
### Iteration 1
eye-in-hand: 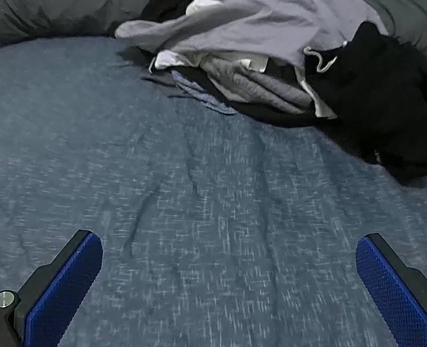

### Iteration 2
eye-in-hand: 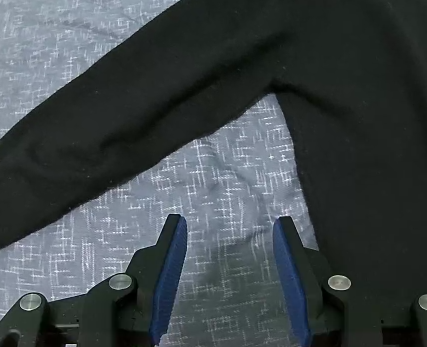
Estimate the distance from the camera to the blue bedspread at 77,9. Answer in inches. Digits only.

12.5

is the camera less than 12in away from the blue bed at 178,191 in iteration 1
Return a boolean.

False

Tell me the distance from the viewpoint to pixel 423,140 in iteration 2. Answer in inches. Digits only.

9.4

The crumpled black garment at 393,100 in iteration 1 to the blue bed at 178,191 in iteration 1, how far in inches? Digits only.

13.4

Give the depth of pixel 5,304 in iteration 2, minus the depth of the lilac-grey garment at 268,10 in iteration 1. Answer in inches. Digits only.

-10.4

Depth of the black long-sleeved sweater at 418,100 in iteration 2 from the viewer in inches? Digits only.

9.7

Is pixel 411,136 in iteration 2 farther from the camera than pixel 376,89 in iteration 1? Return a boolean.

False

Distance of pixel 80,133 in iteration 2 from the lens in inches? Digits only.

9.4

